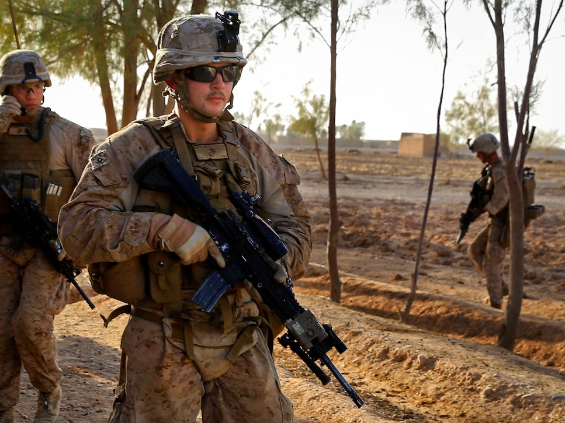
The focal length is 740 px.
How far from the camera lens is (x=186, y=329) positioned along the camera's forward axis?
2.56 meters

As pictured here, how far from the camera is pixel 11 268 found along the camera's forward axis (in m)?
3.96

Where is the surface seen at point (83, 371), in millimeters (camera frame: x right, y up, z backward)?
(-1393, -1127, -5198)

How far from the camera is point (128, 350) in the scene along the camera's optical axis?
2586mm

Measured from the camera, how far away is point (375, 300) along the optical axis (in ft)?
30.5

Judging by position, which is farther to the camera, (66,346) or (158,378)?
(66,346)

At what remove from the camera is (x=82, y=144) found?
4164 millimetres

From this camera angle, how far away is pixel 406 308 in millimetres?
8239

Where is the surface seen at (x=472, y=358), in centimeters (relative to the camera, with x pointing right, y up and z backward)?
(158, -122, -617)

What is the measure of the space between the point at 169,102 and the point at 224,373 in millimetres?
6362

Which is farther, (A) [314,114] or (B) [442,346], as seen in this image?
(A) [314,114]

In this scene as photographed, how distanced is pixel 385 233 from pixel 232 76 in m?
12.5

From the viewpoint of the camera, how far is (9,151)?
408 cm

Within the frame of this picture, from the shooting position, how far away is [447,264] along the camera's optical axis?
12314mm

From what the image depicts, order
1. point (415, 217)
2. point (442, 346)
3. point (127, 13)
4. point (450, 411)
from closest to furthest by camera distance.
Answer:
point (450, 411)
point (442, 346)
point (127, 13)
point (415, 217)

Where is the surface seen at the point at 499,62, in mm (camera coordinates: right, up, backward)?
(1890, 1296, -6460)

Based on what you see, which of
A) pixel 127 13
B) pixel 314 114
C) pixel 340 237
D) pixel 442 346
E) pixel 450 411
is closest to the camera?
pixel 450 411

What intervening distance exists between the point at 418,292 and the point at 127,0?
5.10 m

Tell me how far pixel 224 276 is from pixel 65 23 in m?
7.70

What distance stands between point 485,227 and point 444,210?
9859 mm

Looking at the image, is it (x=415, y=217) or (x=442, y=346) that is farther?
(x=415, y=217)

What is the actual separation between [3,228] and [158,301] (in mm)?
1821

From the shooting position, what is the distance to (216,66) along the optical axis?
2620mm
